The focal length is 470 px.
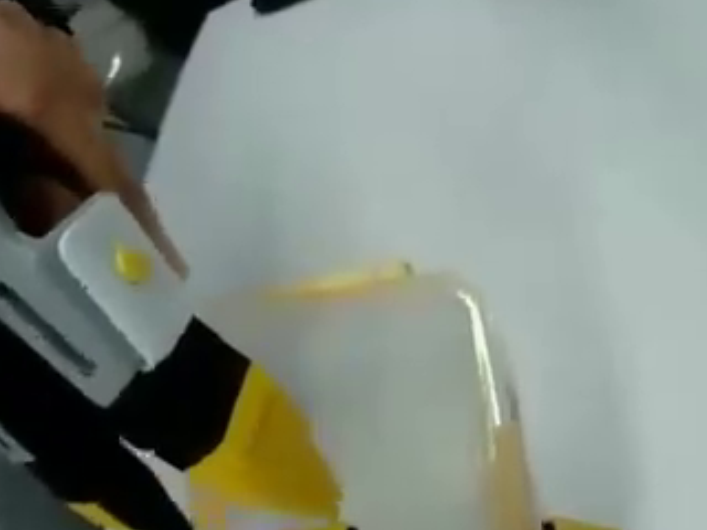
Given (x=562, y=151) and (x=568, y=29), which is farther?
(x=568, y=29)

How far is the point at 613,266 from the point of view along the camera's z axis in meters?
0.201

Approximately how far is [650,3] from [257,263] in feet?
1.165

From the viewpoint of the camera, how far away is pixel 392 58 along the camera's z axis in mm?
330

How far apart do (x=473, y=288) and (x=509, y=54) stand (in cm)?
18.1

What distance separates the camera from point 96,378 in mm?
77

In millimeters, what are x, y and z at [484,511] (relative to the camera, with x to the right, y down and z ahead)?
(53, 106, 176)

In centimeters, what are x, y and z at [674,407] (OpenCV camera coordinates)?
(13.8, 6.2, 16.2)

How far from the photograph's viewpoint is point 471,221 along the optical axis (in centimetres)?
24.1

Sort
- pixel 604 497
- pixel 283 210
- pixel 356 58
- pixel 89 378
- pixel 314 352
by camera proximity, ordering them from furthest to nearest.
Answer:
1. pixel 356 58
2. pixel 283 210
3. pixel 314 352
4. pixel 604 497
5. pixel 89 378

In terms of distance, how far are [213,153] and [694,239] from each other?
13.29 inches

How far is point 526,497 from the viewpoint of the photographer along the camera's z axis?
17.1 centimetres

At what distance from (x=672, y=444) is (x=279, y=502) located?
0.538ft

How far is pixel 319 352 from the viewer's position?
24.1 centimetres

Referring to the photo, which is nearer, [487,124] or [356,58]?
[487,124]

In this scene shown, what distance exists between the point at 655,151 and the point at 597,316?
0.360ft

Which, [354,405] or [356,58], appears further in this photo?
[356,58]

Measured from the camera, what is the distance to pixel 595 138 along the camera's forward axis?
23.7cm

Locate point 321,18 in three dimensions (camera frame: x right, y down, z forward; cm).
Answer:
(-3.9, -23.2, 40.0)

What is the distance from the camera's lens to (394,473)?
0.199 meters

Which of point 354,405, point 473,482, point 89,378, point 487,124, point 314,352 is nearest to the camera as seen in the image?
point 89,378

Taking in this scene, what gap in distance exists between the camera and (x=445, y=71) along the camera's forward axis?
0.303m

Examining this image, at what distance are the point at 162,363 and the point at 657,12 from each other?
389 mm
